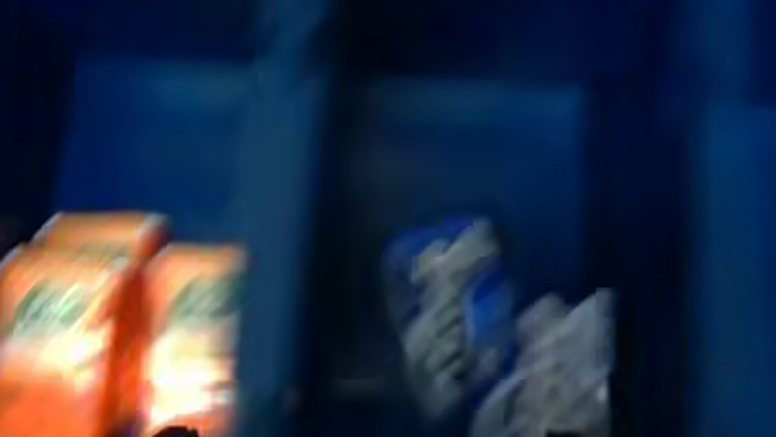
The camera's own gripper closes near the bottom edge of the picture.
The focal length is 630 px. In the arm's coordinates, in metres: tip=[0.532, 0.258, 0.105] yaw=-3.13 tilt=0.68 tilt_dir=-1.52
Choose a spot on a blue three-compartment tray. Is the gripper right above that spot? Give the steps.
Blue three-compartment tray: pixel (315, 79)
Where the gripper would land: (388, 395)
Offset right in the picture ≈ -0.017 m
Offset up in the picture ≈ 0.073 m
Picture right, in the arm's axes = (cos(yaw), sin(yaw)) = (cos(-3.13), sin(-3.13)) = (-1.000, -0.012)
Picture up, in the arm's axes = (-sin(yaw), cos(yaw)) = (0.012, -1.000)
Move = offset right · picture right + offset up · picture up = -0.017 · (-1.000, -0.012) + 0.073 · (0.012, -1.000) = (0.018, -0.073) m
New position = tip + move = (0.532, 0.258) + (0.018, -0.073) = (0.550, 0.185) m
Length of the move = √(0.018² + (-0.073)²) = 0.075 m
Lined up (within 0.02 m)? 0.075 ≥ 0.02, so no
